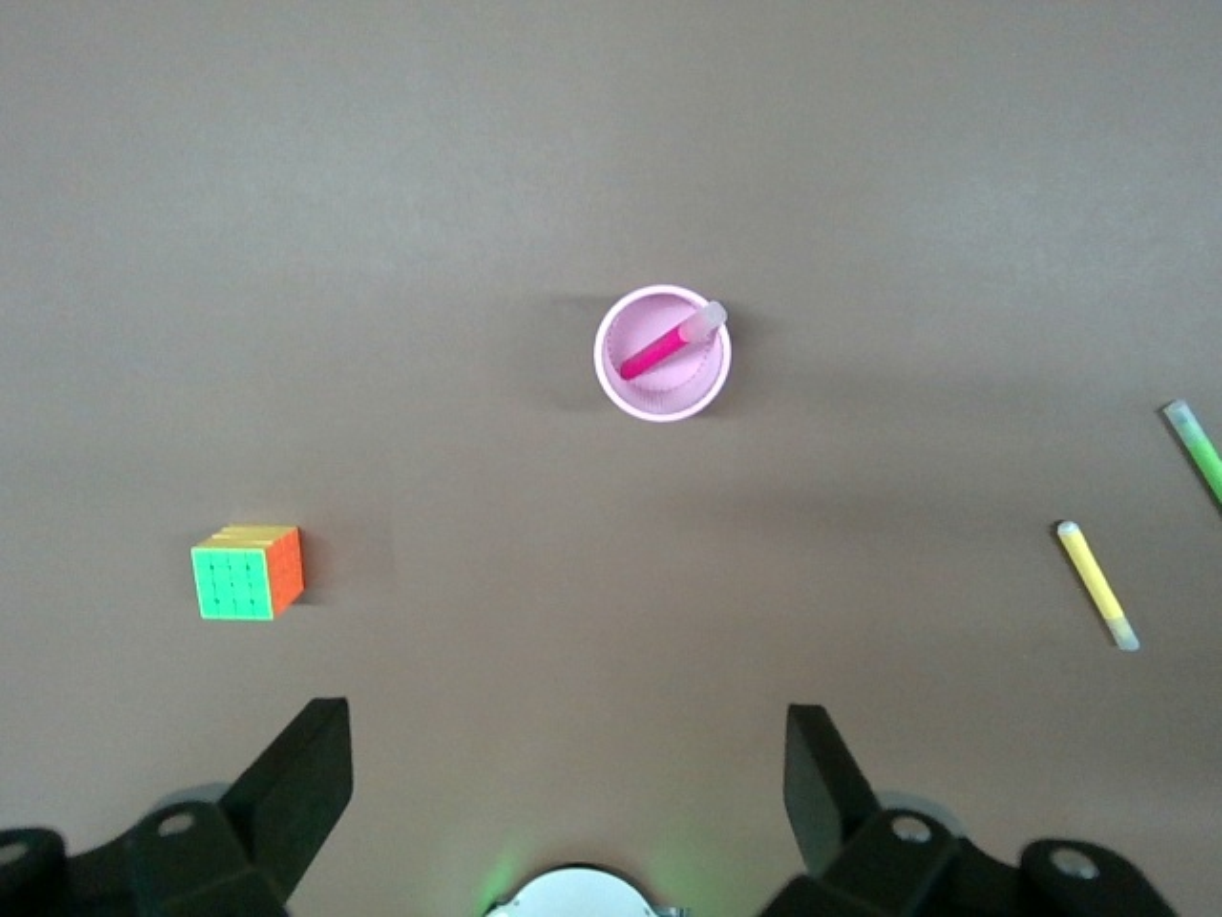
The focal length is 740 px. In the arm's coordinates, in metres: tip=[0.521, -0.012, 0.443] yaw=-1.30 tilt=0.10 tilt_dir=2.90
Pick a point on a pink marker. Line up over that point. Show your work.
Pink marker: pixel (694, 329)
Where the gripper would land: (631, 445)
Error right in the picture ≈ 0.045 m
Error up in the picture ≈ 0.092 m
Picture right, in the arm's axes = (cos(yaw), sin(yaw)) = (cos(-1.30), sin(-1.30)) = (0.267, -0.964)
Picture up, in the arm's axes = (-sin(yaw), cos(yaw)) = (0.964, 0.267)
Move = error right * picture right + error up * picture up = 0.045 * (0.267, -0.964) + 0.092 * (0.964, 0.267) = (0.101, -0.019) m
Goal = tip + move = (0.521, -0.012) + (0.101, -0.019) = (0.622, -0.031) m
Distance to move = sqrt(0.101^2 + (-0.019)^2) = 0.103 m
Lined up before the move (within 0.02 m)? 0.103 >= 0.02, so no
